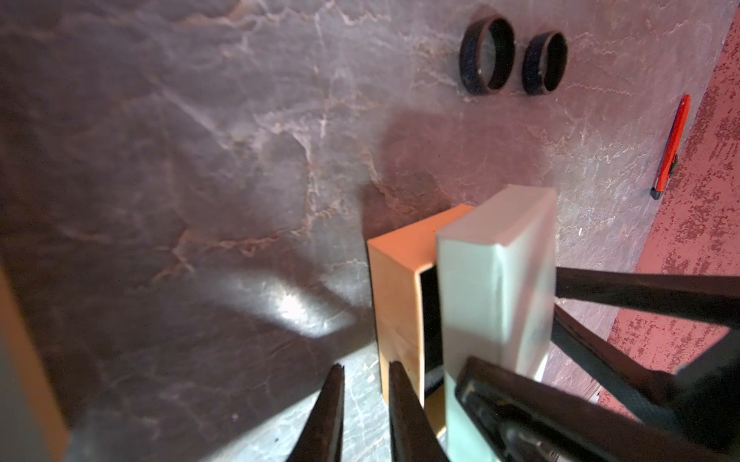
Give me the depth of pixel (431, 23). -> 3.2 in
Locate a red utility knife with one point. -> (673, 148)
